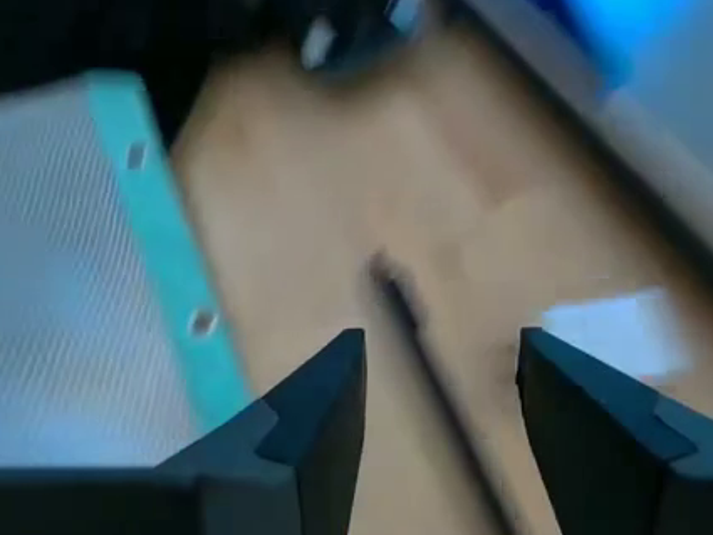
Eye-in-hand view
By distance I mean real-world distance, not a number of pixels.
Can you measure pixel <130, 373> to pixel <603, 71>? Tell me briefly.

The distance from pixel <130, 373> to pixel <603, 71> is 31.7 centimeters.

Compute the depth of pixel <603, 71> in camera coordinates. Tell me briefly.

Pixel <603, 71> lies at roughly 32.2 centimeters from the camera.

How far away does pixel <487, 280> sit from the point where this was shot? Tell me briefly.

Along the camera's viewing axis, pixel <487, 280> is 26.3 centimeters out.

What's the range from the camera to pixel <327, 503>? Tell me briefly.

Pixel <327, 503> has a depth from the camera of 7.1 centimeters.

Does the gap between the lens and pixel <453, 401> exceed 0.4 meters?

No

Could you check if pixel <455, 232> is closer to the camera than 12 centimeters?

No

